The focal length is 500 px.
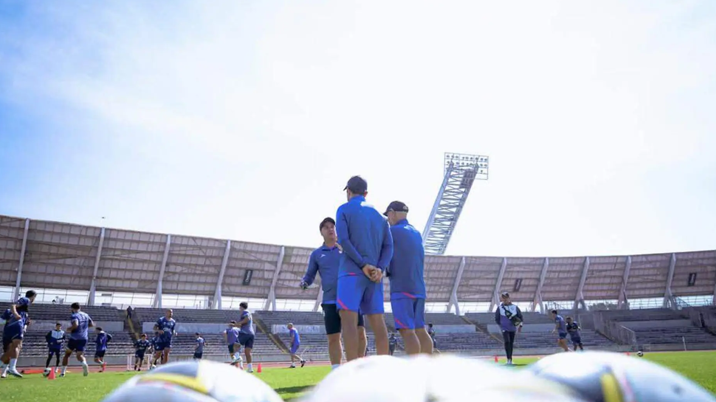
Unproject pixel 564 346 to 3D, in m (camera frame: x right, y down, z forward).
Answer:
(6.67, 4.72, 16.14)

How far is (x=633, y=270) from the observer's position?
153ft

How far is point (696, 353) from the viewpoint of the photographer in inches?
937

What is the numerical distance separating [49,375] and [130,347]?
1895 cm

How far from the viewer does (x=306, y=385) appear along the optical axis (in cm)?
750

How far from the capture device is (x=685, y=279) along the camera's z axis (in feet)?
153

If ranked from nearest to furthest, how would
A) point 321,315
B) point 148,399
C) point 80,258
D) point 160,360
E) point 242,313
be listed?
point 148,399 → point 242,313 → point 160,360 → point 80,258 → point 321,315

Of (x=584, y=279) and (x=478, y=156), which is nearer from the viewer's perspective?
(x=584, y=279)

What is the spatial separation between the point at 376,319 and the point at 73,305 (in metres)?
11.0

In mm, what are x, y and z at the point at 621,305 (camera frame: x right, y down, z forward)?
(24992, 9954, 47261)

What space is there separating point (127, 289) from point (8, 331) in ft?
86.6

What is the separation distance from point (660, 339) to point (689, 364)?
106ft

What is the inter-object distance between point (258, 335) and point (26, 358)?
1492 centimetres

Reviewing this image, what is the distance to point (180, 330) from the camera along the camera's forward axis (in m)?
34.4

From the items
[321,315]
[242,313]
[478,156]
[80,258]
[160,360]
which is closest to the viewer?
[242,313]

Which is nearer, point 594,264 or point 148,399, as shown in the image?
point 148,399

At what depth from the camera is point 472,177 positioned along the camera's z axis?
55629 millimetres

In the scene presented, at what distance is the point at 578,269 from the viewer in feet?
152

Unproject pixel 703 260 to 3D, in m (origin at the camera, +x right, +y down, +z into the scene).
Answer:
(32.01, 5.49, 46.17)

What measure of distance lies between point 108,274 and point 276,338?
41.7 ft

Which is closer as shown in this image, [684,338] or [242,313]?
[242,313]

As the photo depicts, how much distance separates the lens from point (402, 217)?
21.3 feet

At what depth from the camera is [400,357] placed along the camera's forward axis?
2102 mm
